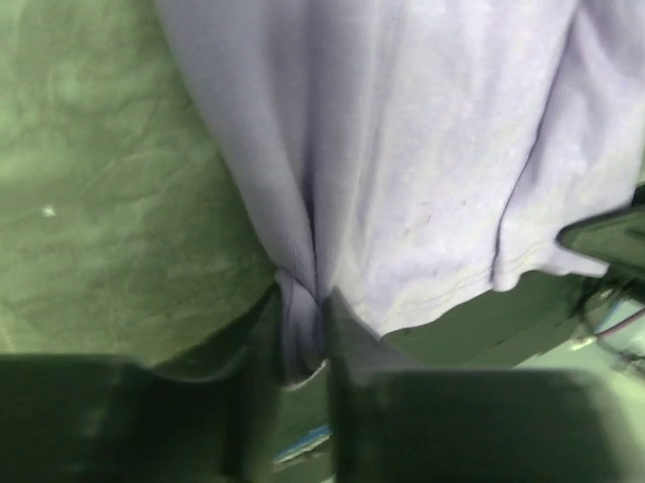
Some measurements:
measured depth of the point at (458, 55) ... 5.6 inches
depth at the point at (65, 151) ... 3.6 inches
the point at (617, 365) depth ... 26.1 inches
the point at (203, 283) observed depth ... 5.2 inches
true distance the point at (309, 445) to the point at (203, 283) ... 5.2 inches
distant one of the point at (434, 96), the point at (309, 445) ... the point at (309, 445)
